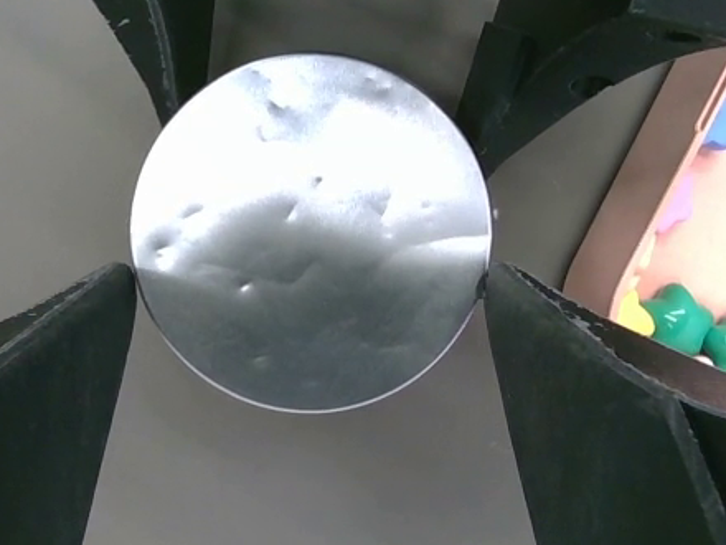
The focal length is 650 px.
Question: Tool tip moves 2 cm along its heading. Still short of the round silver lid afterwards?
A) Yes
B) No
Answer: B)

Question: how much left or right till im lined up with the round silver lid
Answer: right: 0.1 cm

